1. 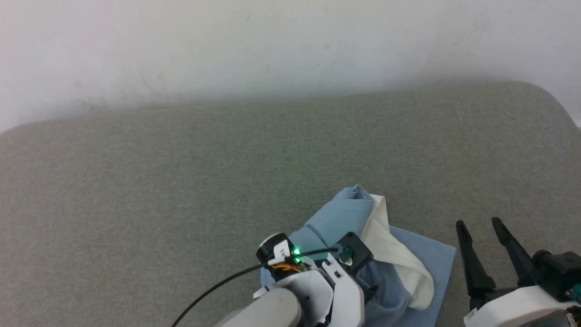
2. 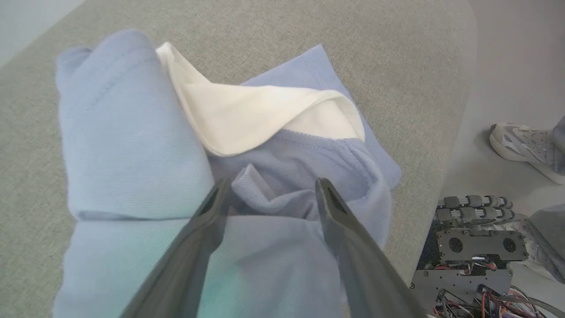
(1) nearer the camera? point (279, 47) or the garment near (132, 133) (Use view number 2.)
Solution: garment near (132, 133)
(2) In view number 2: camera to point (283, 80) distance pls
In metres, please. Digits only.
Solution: 0.204
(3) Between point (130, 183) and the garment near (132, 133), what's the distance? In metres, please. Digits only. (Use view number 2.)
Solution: 0.025
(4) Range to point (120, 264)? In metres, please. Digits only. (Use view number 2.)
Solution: 0.098
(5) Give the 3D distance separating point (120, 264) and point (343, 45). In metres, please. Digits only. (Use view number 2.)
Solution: 0.261
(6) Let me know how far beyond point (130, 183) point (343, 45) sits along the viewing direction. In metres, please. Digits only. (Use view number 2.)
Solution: 0.130
